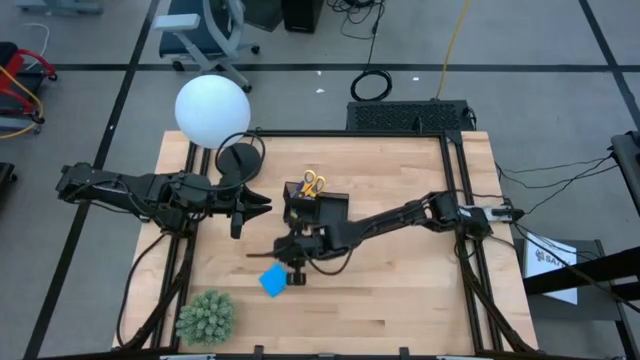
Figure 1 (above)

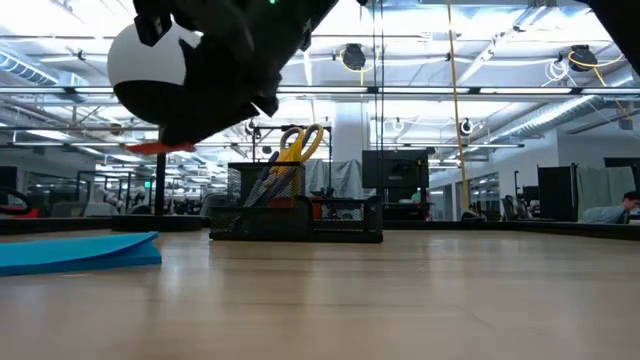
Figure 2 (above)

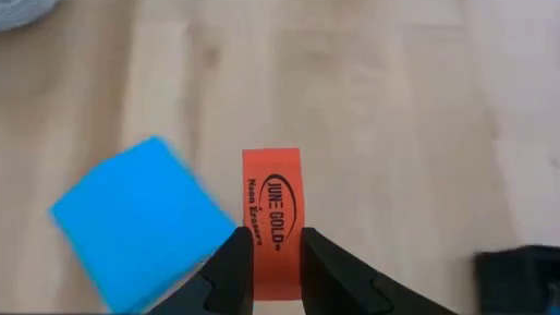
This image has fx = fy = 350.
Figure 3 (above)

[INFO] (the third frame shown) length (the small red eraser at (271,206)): 43 mm.
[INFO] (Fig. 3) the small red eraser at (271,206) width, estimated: 17 mm.
